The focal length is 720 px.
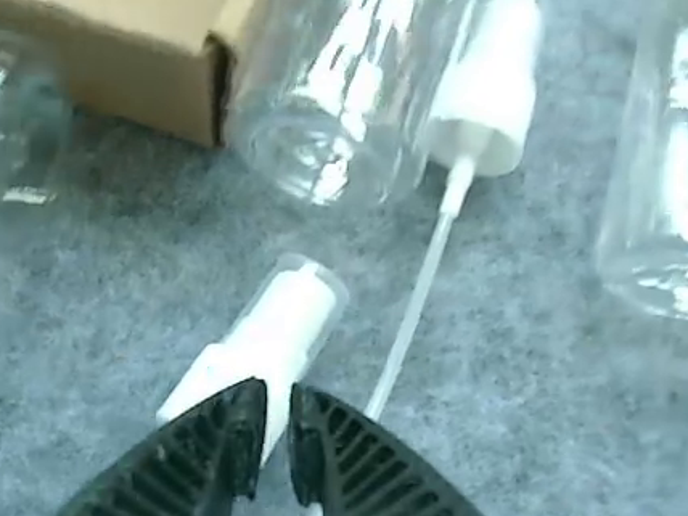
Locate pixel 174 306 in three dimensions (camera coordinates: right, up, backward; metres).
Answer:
(-0.037, -0.010, -0.156)

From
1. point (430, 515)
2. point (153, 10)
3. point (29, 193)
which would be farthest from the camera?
point (153, 10)

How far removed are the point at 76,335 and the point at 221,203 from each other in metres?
0.042

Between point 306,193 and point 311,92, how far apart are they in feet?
0.096

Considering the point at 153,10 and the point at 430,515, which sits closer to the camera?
the point at 430,515

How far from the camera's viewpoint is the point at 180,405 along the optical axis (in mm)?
133

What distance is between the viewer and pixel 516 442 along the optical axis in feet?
0.514

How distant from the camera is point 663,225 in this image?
177 mm

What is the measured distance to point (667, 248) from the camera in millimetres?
176

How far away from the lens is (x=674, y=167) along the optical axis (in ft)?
0.598

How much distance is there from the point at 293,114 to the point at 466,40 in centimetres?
5.6

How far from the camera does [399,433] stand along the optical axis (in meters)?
0.153

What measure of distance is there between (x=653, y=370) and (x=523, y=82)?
71 mm

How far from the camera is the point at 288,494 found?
147 millimetres

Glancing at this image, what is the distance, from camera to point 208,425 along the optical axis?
110 mm

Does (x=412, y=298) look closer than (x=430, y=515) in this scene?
No

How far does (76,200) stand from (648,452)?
13.8 centimetres

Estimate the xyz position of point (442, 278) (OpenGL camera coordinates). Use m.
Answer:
(0.023, -0.005, -0.166)

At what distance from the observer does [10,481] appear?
14.1 cm

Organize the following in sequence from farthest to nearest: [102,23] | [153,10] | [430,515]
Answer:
[153,10], [102,23], [430,515]

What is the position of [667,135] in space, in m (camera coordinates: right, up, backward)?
(0.081, 0.031, -0.185)

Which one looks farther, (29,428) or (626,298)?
(626,298)

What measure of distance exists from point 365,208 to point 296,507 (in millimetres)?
68
